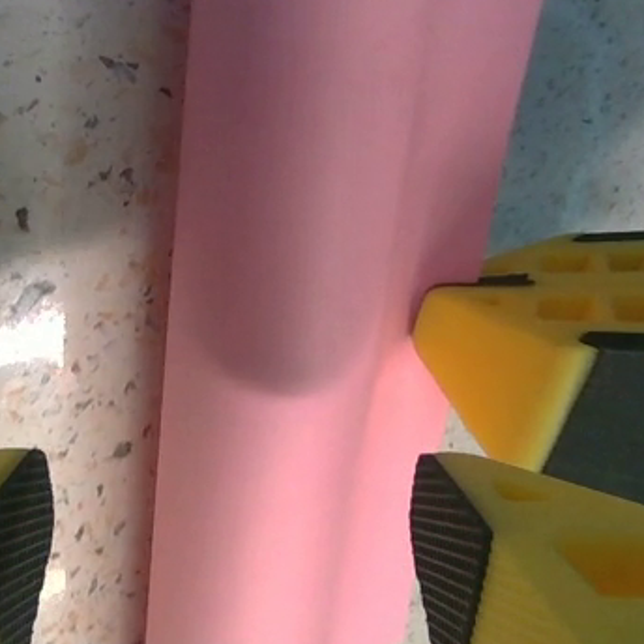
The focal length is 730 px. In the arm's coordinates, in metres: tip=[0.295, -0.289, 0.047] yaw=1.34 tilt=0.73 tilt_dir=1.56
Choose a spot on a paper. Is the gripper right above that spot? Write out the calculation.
Paper: at (315, 143)
Where the gripper would land: (90, 376)
Gap right in the picture ≈ 0.022 m
Gap up in the picture ≈ 0.040 m
Picture right, in the arm's axes = (cos(yaw), sin(yaw)) = (cos(1.34), sin(1.34)) = (0.229, 0.973)
Picture up, in the arm's axes = (-sin(yaw), cos(yaw)) = (-0.973, 0.229)
Move = gap right · picture right + gap up · picture up = 0.022 · (0.229, 0.973) + 0.040 · (-0.973, 0.229) = (-0.034, 0.031) m
New position = tip + move = (0.295, -0.289) + (-0.034, 0.031) = (0.261, -0.258) m
Length of the move = √((-0.034)² + 0.031²) = 0.046 m
Lined up (within 0.02 m)? 0.046 ≥ 0.02, so no
